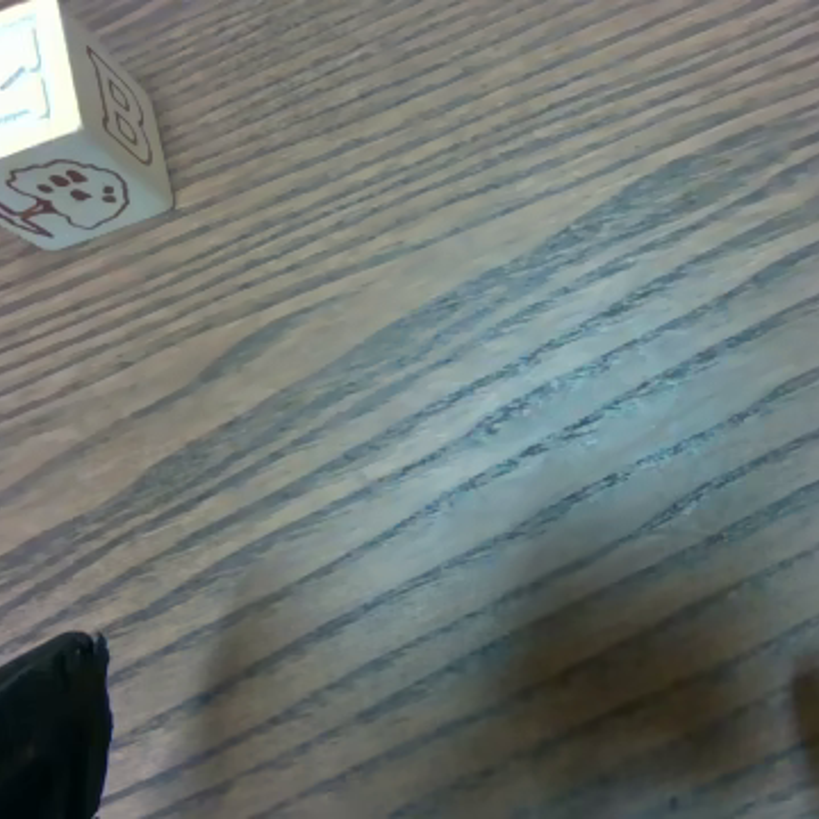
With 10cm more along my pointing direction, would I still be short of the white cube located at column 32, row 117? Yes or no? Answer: no
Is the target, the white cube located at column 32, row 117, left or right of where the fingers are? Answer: left
